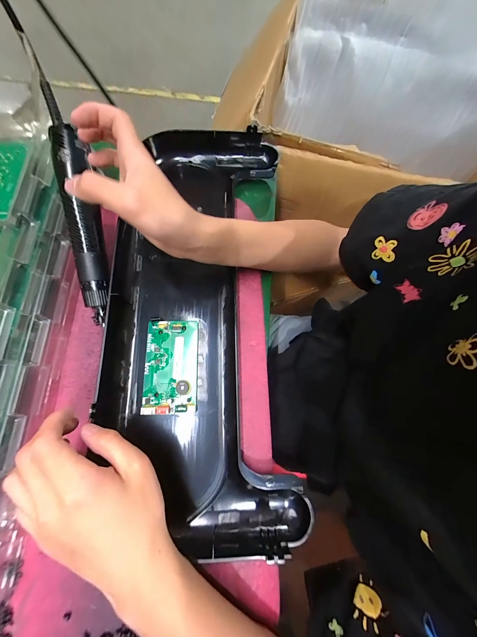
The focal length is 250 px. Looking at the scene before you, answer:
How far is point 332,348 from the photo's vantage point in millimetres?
421

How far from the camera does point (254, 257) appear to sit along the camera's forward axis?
0.283 m

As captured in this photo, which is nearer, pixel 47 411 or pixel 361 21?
pixel 47 411

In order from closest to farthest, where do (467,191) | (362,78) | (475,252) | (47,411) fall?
1. (475,252)
2. (467,191)
3. (47,411)
4. (362,78)

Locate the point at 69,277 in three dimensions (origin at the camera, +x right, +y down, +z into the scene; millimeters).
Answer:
(-209, -51, 303)

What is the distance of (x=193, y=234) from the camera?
22.2cm

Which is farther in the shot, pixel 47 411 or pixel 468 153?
pixel 468 153

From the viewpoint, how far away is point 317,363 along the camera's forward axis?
16.87 inches

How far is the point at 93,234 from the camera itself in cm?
27.8

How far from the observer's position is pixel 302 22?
1.648ft

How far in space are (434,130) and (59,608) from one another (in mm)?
997

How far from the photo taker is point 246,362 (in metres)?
0.299

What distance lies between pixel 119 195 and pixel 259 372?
225mm

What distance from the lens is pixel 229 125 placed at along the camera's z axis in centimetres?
92.7

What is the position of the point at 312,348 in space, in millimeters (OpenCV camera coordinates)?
(133, 53, 442)

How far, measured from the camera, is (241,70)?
2.362 feet

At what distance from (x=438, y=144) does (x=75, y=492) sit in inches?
35.13

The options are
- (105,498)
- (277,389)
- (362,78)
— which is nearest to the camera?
(105,498)

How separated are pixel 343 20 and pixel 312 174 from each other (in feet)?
1.220

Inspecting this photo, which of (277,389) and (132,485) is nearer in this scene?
(132,485)

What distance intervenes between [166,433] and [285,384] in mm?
245

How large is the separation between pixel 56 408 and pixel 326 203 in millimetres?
502

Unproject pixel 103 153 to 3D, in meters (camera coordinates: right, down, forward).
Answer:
(-0.132, -0.161, 0.239)
